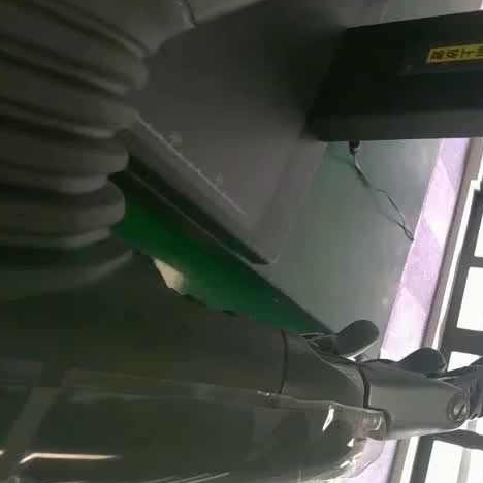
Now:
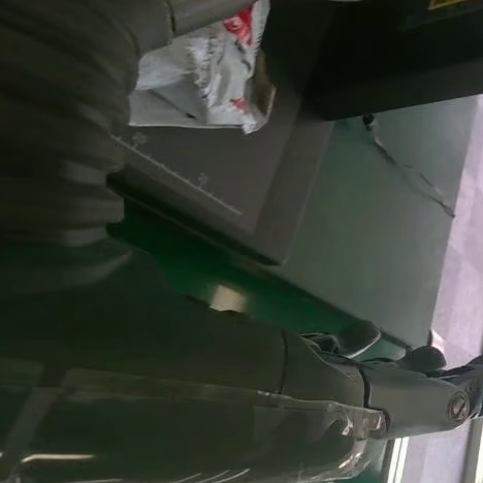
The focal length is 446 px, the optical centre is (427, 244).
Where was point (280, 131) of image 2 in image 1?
[284, 146]
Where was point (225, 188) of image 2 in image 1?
[232, 188]
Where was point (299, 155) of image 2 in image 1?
[295, 168]
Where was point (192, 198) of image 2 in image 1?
[204, 194]
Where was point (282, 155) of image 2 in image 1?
[281, 166]
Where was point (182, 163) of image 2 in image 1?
[200, 162]
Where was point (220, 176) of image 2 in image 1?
[229, 178]
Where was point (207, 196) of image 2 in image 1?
[217, 194]
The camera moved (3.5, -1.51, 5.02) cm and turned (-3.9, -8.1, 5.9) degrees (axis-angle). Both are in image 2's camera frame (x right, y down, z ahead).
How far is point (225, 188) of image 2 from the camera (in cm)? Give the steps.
Same point in image 1: (232, 188)
Lens distortion: small
With the camera's turn undone = (232, 188) rotated by (3.9, 8.1, -5.9) degrees = (296, 177)
Disparity in x = 296 − 225 = 71 px
Pixels from centre = 296 − 427 = -131 px
Depth = (focal length × move right − pixels from centre × move ahead) ÷ disparity = (446 × 3.5 − (-131) × 5.02) ÷ 71 = (1561 − (-657.62)) ÷ 71 = 2218.62 ÷ 71 = 31.2 cm
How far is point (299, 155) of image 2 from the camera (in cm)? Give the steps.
Same point in image 1: (295, 168)
Lens distortion: small
With the camera's turn undone = (295, 168) rotated by (3.9, 8.1, -5.9) degrees = (352, 150)
Disparity in x = 352 − 299 = 53 px
Pixels from centre = 352 − 427 = -75 px
Depth = (focal length × move right − pixels from centre × move ahead) ÷ disparity = (446 × 3.5 − (-75) × 5.02) ÷ 53 = (1561 − (-376.5)) ÷ 53 = 1937.5 ÷ 53 = 36.6 cm
